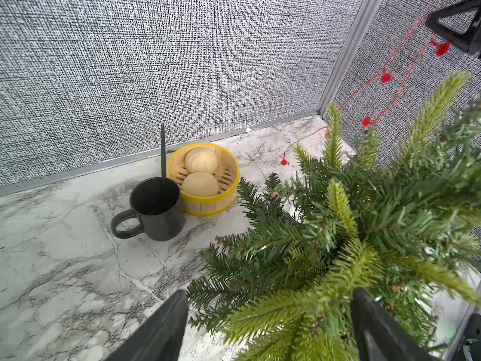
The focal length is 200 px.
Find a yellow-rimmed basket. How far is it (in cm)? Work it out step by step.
Position in the image: (197, 206)
Opposite edges: (190, 144), (222, 211)
Apparent size = √((222 − 190)² + (211 − 144)²) = 74 px
True size ≈ 17.1 cm
Distance from the camera = focal length × true size / apparent size = 200 × 17.1 / 74 = 46.2 cm
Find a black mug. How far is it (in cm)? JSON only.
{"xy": [155, 197], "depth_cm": 38.9}
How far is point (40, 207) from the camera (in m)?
0.384
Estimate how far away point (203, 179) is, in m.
0.439
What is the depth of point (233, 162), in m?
0.491
